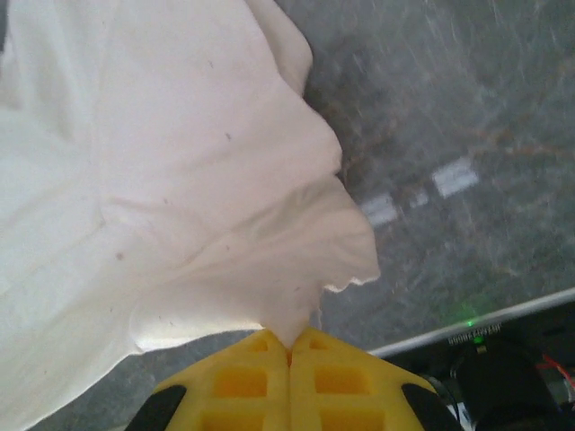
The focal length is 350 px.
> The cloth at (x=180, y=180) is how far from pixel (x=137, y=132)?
4.7 cm.
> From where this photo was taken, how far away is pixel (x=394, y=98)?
23.2 cm.
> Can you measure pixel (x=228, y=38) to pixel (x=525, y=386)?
31.6 cm.
